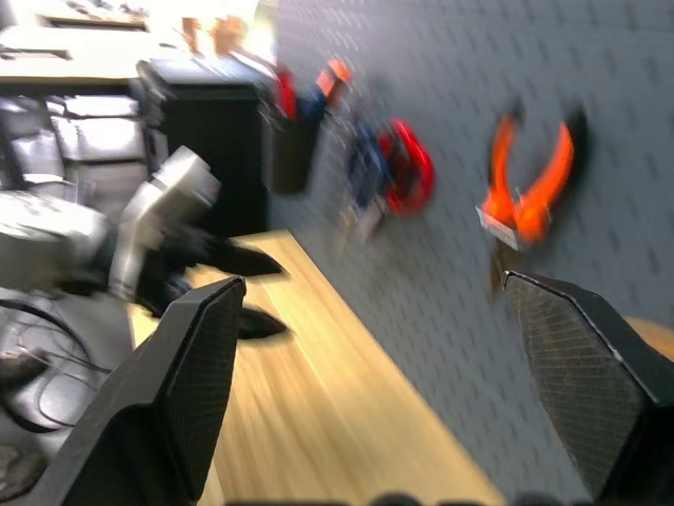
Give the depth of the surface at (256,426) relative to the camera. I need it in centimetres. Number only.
43.4

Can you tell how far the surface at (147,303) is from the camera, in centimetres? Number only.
32.2

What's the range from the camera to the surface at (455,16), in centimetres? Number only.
32.5

